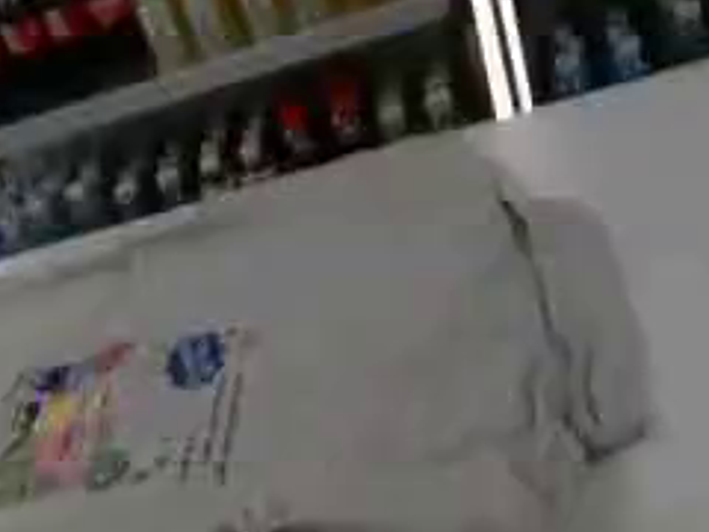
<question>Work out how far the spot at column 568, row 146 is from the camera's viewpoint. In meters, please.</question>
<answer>0.641</answer>
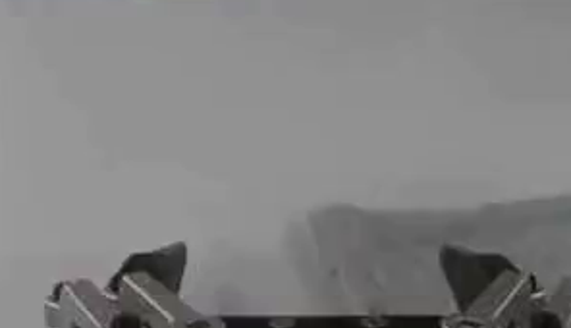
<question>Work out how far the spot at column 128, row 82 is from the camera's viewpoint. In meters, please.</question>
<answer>0.345</answer>
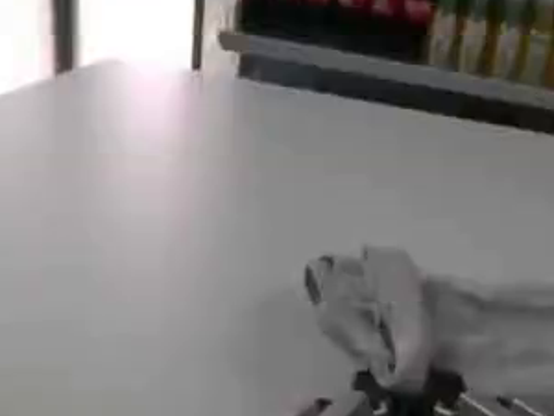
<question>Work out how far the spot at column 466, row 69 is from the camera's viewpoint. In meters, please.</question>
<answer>1.331</answer>
